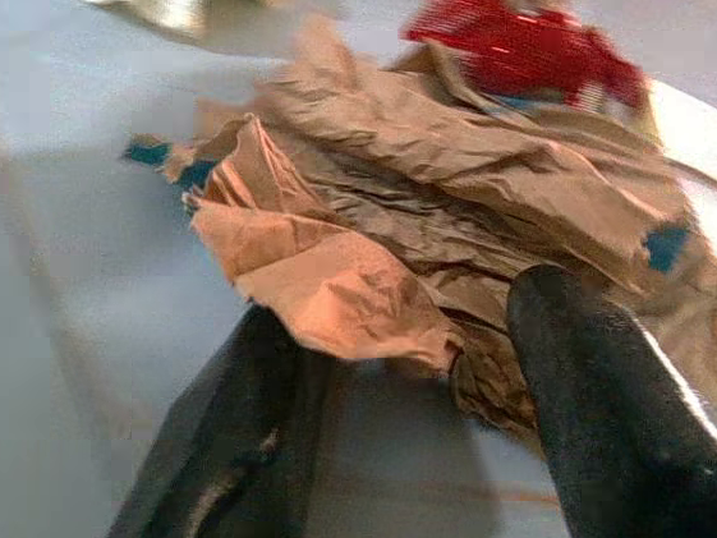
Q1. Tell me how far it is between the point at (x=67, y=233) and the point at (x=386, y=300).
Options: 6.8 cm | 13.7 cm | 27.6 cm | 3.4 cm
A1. 6.8 cm

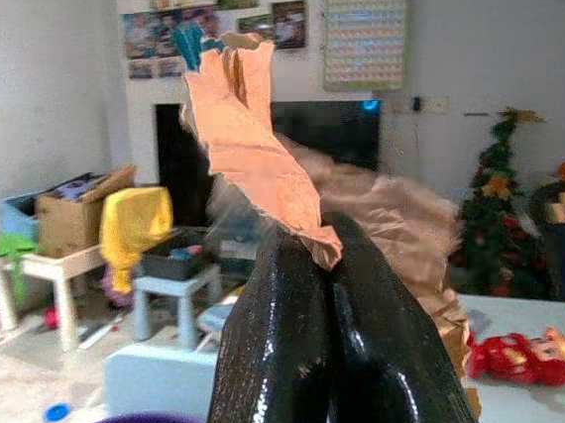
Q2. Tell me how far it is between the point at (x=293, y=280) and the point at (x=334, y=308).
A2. 0.8 cm

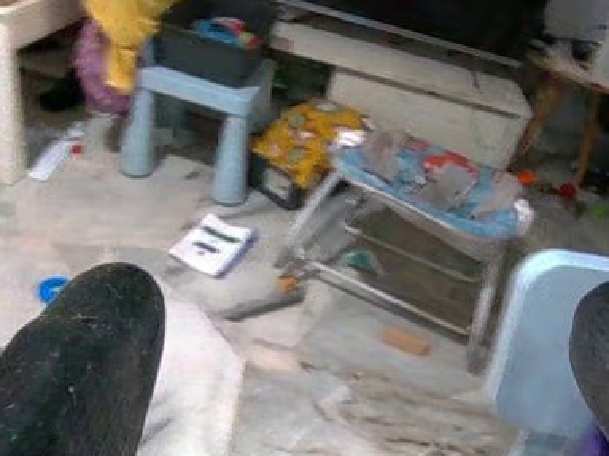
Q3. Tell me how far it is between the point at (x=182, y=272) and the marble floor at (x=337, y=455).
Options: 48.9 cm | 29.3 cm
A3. 48.9 cm

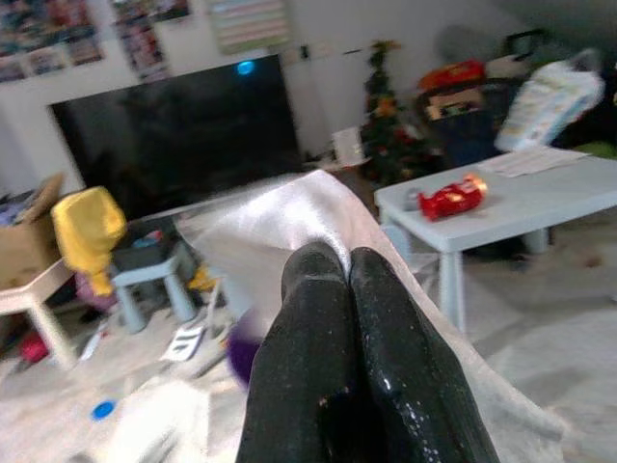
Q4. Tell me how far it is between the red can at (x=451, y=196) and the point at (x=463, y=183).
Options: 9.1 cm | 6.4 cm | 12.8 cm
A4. 6.4 cm

